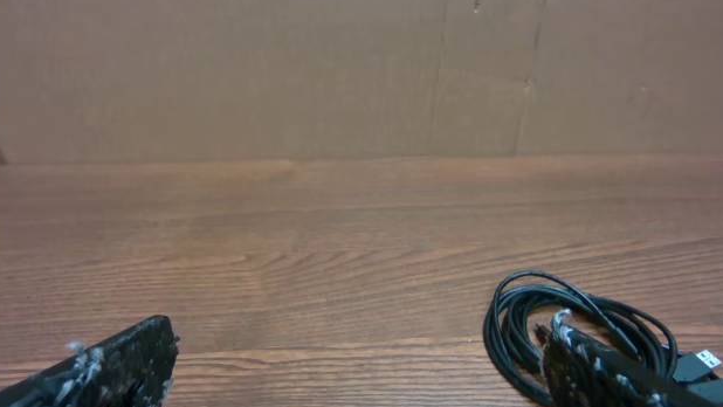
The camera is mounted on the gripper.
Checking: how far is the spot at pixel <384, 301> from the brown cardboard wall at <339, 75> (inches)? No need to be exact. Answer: about 14 in
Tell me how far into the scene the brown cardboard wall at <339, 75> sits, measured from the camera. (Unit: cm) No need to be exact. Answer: about 57 cm
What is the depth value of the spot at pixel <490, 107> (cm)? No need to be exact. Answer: about 61 cm
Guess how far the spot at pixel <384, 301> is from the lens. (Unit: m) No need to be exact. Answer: about 0.34 m
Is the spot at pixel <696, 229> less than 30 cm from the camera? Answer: no
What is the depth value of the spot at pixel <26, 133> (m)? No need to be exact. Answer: about 0.58 m
